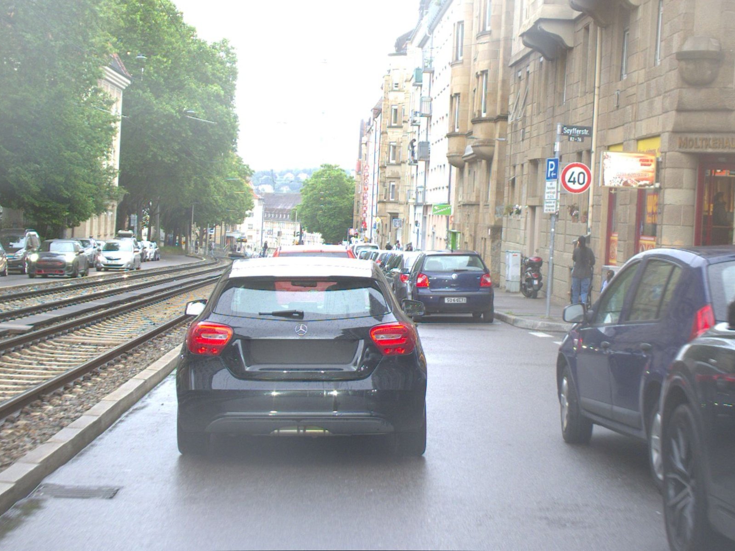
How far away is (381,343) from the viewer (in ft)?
34.4

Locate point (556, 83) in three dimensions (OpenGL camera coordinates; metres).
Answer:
(5.77, 5.82, -48.16)

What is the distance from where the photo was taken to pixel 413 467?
34.8ft

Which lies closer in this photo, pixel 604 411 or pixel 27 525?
pixel 27 525

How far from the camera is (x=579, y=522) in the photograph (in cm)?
871

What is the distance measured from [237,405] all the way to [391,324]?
1.15m

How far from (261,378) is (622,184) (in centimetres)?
2093

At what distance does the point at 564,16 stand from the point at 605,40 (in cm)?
255

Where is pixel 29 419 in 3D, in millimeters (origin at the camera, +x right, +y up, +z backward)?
(-2814, -1190, -13053)

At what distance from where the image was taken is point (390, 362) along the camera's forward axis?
10474 mm

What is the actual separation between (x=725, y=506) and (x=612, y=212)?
30780mm

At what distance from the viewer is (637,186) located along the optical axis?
34361 millimetres

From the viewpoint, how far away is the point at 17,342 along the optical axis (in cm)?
2037

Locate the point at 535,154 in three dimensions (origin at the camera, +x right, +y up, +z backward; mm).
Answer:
(5575, 3988, -52378)

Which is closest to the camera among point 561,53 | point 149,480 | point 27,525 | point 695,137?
point 27,525

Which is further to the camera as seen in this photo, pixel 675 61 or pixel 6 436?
pixel 675 61

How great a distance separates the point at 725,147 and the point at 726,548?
23.1 meters

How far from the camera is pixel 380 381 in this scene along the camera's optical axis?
34.4ft

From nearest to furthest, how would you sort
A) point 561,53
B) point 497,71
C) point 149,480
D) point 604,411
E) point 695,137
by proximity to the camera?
1. point 149,480
2. point 604,411
3. point 695,137
4. point 561,53
5. point 497,71

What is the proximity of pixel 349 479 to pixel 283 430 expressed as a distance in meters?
0.53

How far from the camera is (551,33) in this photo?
45.5 meters

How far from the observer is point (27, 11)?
7907 cm
